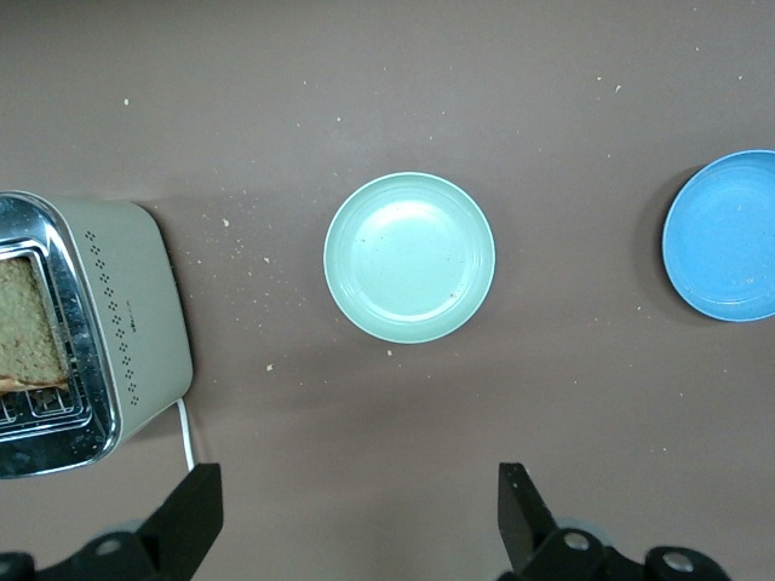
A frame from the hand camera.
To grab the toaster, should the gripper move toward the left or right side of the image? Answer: Left
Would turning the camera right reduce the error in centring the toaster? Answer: No
